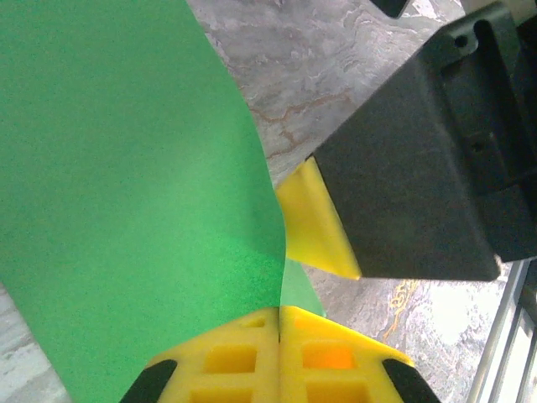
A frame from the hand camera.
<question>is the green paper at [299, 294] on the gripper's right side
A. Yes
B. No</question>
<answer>A.</answer>
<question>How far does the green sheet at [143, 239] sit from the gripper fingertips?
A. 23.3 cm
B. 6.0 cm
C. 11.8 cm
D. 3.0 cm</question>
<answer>B.</answer>
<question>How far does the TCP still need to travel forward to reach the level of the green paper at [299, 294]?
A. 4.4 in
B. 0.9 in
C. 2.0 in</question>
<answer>C.</answer>
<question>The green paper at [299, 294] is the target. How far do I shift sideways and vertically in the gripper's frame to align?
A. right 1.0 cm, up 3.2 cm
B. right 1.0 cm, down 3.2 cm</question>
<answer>B.</answer>
